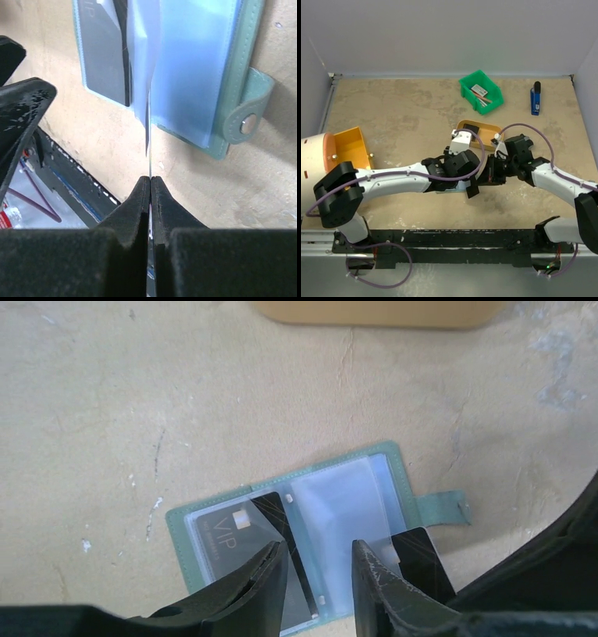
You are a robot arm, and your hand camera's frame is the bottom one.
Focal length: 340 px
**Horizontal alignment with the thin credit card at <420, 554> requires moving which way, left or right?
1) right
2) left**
1

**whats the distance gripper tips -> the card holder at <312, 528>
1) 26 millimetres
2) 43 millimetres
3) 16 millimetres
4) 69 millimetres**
4

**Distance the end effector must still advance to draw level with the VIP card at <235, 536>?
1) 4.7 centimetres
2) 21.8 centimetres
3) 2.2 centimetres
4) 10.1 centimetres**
1

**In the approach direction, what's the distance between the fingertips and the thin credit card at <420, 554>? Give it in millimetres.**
14 millimetres.

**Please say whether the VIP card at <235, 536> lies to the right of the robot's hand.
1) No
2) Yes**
1

